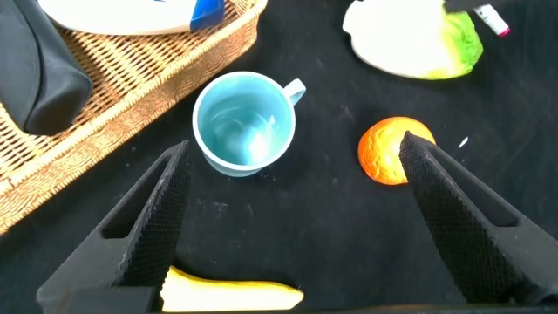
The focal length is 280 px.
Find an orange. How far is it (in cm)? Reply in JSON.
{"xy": [382, 138], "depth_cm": 28.0}
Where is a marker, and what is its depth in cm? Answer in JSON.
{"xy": [499, 27], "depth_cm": 41.1}
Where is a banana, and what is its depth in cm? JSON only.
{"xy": [193, 293], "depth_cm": 24.7}
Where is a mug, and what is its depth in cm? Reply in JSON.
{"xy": [242, 117], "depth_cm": 29.8}
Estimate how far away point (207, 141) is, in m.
0.278
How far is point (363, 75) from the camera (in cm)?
35.5
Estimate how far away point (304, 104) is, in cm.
33.2
